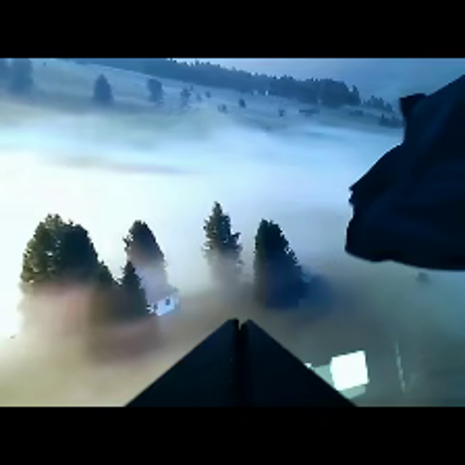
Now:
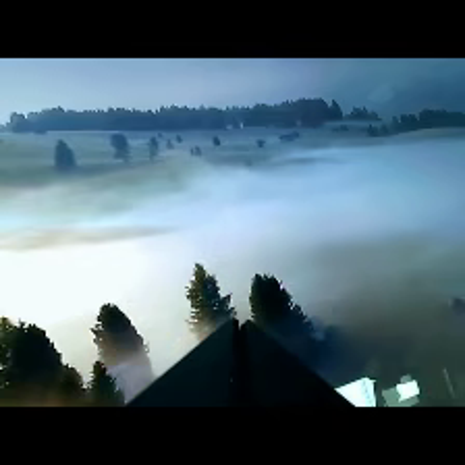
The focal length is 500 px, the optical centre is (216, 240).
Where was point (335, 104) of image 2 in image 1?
[355, 90]
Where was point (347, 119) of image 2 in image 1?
[364, 106]
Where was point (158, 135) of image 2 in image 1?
[190, 88]
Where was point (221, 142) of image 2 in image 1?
[246, 104]
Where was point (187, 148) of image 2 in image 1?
[215, 104]
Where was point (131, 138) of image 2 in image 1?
[166, 85]
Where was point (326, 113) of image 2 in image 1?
[345, 96]
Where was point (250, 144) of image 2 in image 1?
[272, 111]
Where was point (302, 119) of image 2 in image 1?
[322, 98]
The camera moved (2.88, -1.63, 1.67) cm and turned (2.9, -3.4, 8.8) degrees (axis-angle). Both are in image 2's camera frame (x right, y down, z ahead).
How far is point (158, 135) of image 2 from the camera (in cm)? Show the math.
Same point in image 1: (190, 88)
Lens distortion: small
Without the rotation = (190, 88) rotated by (-2.9, 3.4, -8.8) degrees = (199, 119)
Shift in x = 199 - 158 = 41 px
Pixels from centre = 199 - 216 = -17 px
Depth = (focal length * move right - pixels from centre * move ahead) / shift = (500 * 2.88 - (-17) * 1.67) / 41 = (1440 - (-28.39)) / 41 = 1468.39 / 41 = 35.8 cm
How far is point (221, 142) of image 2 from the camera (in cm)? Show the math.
Same point in image 1: (246, 104)
Lens distortion: small
Without the rotation = (246, 104) rotated by (-2.9, 3.4, -8.8) degrees = (256, 125)
Shift in x = 256 - 221 = 35 px
Pixels from centre = 256 - 216 = 40 px
Depth = (focal length * move right - pixels from centre * move ahead) / shift = (500 * 2.88 - 40 * 1.67) / 35 = (1440 - 66.8) / 35 = 1373.2 / 35 = 39.2 cm
